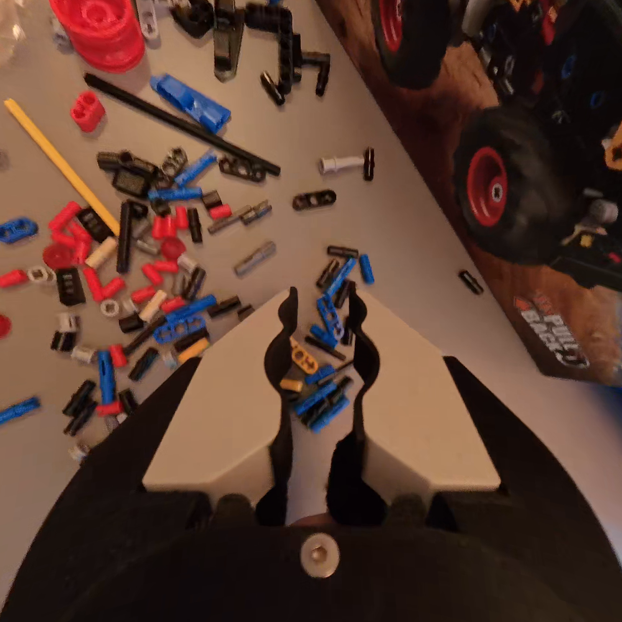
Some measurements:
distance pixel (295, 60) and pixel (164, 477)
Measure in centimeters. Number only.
19
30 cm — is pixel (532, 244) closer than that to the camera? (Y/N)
Y
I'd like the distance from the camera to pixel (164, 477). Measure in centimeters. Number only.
6
